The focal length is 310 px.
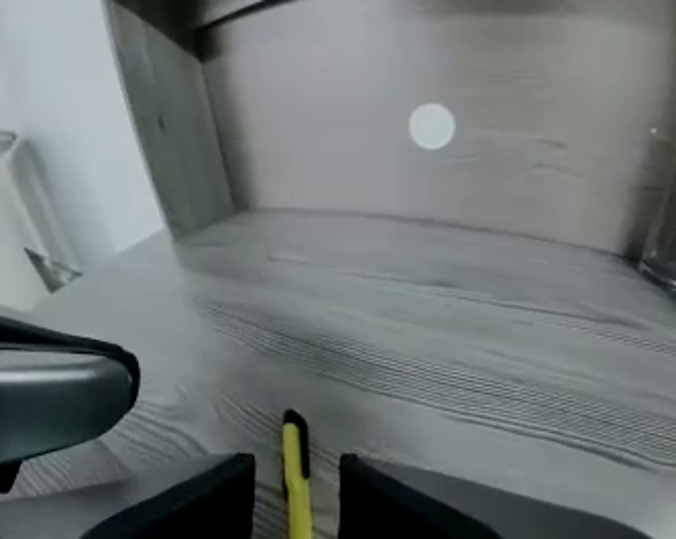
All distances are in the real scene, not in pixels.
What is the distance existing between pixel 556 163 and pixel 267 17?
0.362 metres

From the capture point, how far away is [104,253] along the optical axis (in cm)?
90.2

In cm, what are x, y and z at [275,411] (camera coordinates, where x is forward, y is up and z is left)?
(15.6, -7.9, 3.3)

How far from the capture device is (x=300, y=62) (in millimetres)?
335

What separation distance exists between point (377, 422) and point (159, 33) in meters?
0.479

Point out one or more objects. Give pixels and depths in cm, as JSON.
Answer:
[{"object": "thin yellow pen", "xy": [298, 525], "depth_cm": 9.6}]

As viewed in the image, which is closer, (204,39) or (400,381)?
(400,381)

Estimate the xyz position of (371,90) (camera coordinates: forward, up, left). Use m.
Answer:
(0.325, 0.200, -0.041)

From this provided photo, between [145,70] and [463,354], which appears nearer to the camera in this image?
[463,354]

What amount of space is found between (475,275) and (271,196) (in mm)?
309

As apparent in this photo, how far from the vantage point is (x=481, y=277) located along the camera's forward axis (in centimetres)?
25.8

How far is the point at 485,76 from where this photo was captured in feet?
0.893

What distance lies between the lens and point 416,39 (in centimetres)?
28.0

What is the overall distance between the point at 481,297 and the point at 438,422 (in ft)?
0.391

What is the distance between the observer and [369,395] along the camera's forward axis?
0.163 metres

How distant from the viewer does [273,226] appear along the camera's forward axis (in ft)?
1.282

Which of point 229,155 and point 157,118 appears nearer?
point 157,118

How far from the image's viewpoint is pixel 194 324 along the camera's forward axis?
22.6 cm
